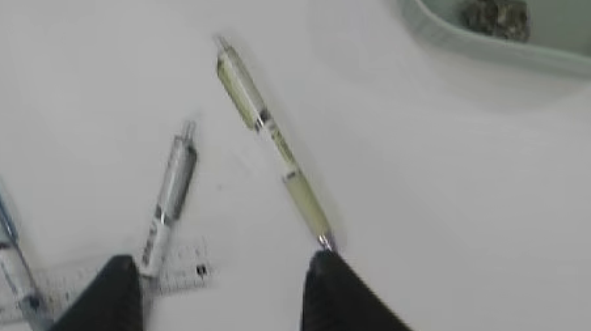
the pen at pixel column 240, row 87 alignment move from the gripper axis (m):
right 0.018 and down 0.054
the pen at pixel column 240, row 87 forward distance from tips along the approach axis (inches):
9.9
